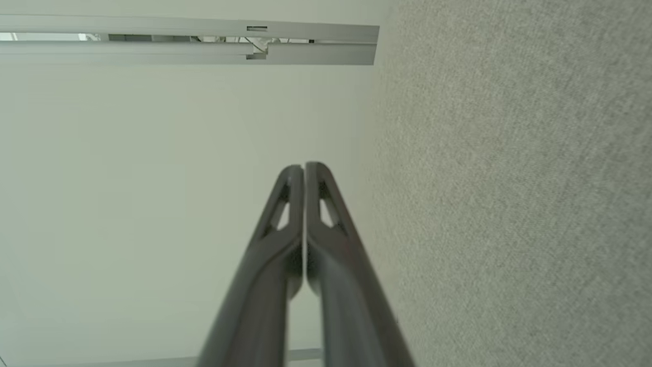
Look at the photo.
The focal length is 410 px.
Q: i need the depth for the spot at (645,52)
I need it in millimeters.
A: about 137 mm
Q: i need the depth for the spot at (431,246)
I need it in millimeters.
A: about 281 mm
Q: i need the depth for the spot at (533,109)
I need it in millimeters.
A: about 187 mm
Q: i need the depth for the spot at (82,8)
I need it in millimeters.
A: about 619 mm
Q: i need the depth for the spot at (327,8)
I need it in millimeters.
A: about 678 mm
